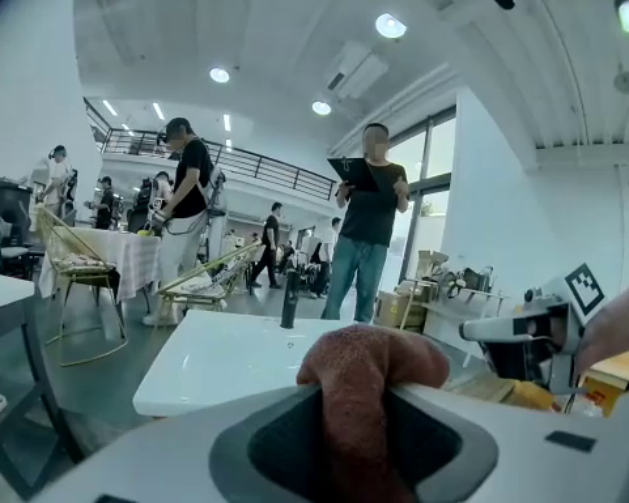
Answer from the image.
The surface at (315, 285) lies at roughly 376 cm from the camera.
A straight line from the surface at (315, 285) to the surface at (475, 238) would be 279 cm long.
Looking through the camera, the surface at (415, 294) is about 231 cm away.
The camera is separated from the surface at (483, 297) by 154 cm.
Seen from the camera, the surface at (487, 388) lies at a depth of 102 cm.
